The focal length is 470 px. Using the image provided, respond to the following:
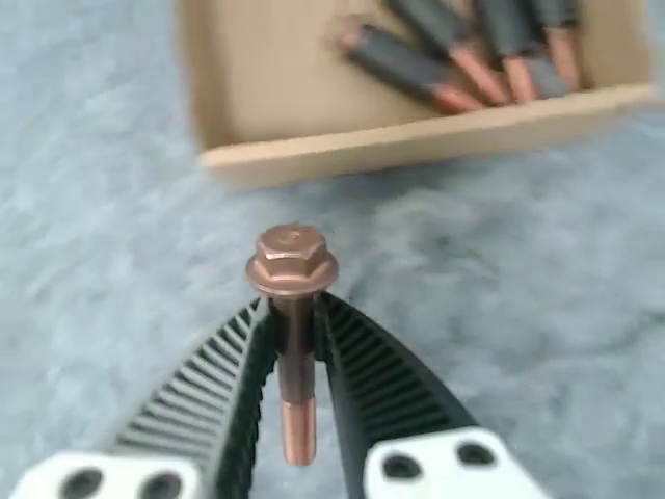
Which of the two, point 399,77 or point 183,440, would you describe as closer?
point 183,440

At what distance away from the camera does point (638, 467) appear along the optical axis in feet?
0.580

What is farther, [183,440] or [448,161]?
[448,161]

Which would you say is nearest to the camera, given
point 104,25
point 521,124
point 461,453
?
point 461,453

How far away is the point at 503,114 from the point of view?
0.538 feet

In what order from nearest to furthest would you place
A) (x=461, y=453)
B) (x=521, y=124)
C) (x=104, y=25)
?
1. (x=461, y=453)
2. (x=521, y=124)
3. (x=104, y=25)

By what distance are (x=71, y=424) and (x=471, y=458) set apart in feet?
0.598

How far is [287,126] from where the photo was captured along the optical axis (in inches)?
8.55

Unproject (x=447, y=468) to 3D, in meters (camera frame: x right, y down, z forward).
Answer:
(0.017, 0.033, 0.072)

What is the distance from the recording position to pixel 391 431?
0.083 m

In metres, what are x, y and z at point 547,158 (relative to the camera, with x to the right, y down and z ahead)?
(0.091, -0.040, 0.200)

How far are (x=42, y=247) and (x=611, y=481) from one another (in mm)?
255

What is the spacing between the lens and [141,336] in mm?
201

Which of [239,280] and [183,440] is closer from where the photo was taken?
[183,440]

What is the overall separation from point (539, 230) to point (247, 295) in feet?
0.414

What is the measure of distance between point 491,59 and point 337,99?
71mm

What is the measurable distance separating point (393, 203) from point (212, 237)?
8.1 cm

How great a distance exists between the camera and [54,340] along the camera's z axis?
0.204 m

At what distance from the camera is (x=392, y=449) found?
0.245ft

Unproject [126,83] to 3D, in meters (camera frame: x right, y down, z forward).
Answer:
(-0.099, -0.081, 0.225)

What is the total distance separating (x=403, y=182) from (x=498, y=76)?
0.062 meters

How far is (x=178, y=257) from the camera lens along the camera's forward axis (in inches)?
8.13

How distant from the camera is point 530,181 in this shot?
0.652 ft
